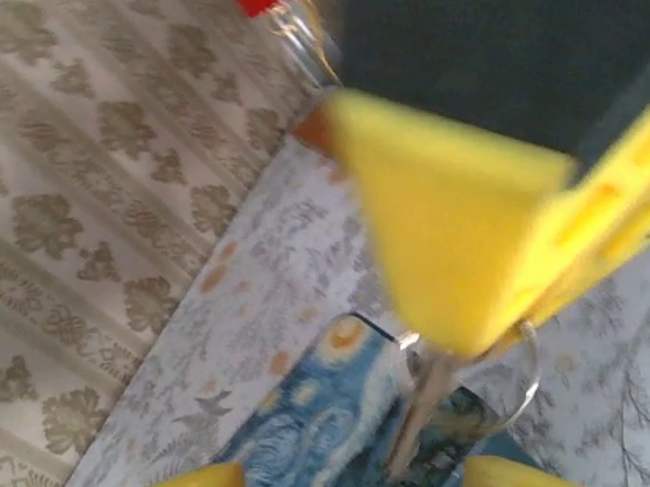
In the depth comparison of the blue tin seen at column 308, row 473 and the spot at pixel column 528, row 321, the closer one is the spot at pixel column 528, row 321.
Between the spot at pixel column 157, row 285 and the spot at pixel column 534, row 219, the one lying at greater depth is the spot at pixel column 157, row 285.
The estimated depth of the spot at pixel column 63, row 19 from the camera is 65 centimeters.
